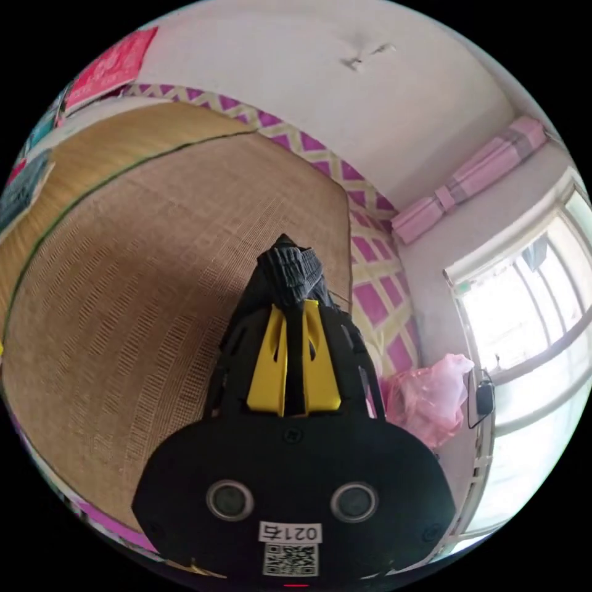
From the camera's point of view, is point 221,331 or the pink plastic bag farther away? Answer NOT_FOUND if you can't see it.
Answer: the pink plastic bag
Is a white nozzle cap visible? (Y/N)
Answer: N
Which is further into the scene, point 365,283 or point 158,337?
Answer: point 365,283
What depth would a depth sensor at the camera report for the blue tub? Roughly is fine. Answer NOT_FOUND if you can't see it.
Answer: NOT_FOUND
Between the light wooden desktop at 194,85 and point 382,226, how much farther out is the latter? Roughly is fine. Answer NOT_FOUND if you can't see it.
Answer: NOT_FOUND
